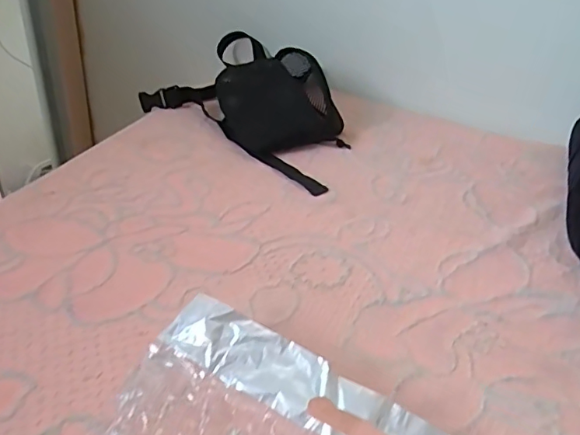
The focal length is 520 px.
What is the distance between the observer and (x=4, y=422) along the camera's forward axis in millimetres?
353

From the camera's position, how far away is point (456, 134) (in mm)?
786

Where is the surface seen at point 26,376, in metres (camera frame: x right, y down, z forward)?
(-0.199, 0.120, 0.386)

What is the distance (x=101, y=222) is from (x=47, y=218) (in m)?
0.06

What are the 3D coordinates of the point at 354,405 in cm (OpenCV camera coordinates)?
(4.5, 13.1, 36.0)

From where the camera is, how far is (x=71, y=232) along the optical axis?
516 mm

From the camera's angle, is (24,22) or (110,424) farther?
(24,22)

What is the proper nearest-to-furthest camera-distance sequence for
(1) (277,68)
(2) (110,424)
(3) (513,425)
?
(2) (110,424)
(3) (513,425)
(1) (277,68)

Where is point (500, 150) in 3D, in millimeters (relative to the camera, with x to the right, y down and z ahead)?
(306, -98, 760)

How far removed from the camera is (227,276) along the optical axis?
1.618ft

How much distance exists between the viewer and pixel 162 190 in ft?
1.93

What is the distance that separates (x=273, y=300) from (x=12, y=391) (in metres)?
0.22

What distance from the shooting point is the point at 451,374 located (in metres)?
0.43

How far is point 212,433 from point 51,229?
283 millimetres

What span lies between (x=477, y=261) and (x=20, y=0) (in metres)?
1.18

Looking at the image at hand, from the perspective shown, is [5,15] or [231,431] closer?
[231,431]

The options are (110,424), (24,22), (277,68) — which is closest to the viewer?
(110,424)

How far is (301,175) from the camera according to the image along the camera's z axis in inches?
25.70

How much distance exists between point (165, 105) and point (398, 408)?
55.5 cm

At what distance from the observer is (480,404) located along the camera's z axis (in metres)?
0.41

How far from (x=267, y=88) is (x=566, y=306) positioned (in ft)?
1.60

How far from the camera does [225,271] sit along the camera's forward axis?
0.50 metres

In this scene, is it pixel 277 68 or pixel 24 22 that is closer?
pixel 277 68
